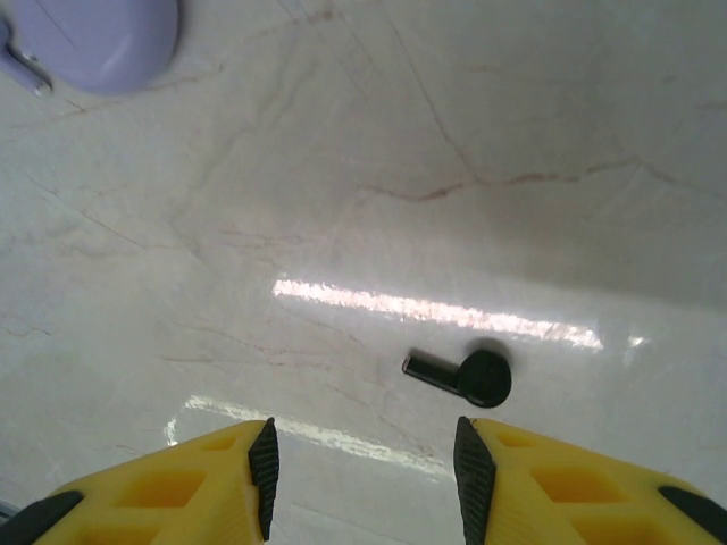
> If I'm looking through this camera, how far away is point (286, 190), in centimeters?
It's about 13.7 cm away.
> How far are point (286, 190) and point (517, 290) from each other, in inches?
Straight line: 2.9 in.
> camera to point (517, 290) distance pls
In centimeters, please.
The depth is 12.3 cm.
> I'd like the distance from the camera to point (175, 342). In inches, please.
7.1 in, roughly.
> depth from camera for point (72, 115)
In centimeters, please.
Approximately 15.5 cm.
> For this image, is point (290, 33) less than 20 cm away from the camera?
Yes
